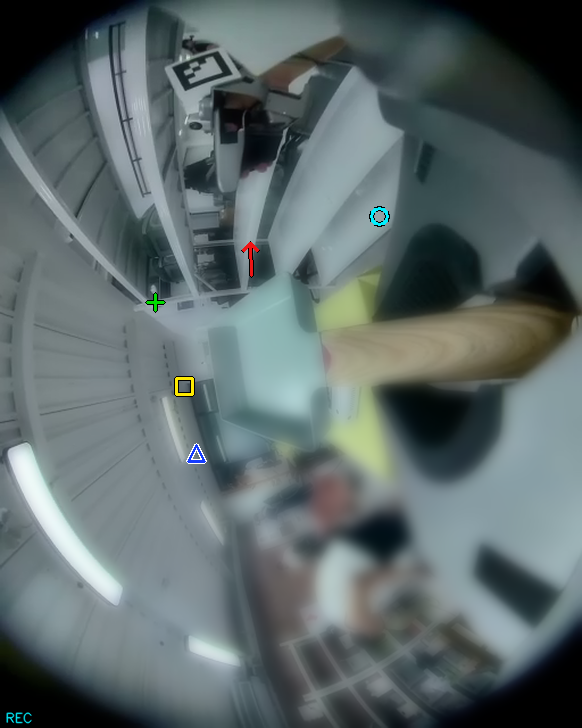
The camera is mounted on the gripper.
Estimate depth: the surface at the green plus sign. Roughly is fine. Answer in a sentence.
The depth of the surface at the green plus sign is 1.2 m.
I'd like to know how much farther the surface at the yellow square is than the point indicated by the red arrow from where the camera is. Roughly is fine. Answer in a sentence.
In this image, the surface at the yellow square is behind the point indicated by the red arrow by roughly 3.2 m.
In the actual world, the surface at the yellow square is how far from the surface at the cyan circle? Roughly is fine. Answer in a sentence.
The direct distance between the surface at the yellow square and the surface at the cyan circle works out to 5.0 m.
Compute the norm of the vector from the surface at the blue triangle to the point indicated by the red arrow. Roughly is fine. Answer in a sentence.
The straight-line distance between the surface at the blue triangle and the point indicated by the red arrow is 5.1 m.
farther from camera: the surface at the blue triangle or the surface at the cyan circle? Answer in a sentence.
Seen from the camera, of the surface at the blue triangle and the surface at the cyan circle the further one is the surface at the blue triangle.
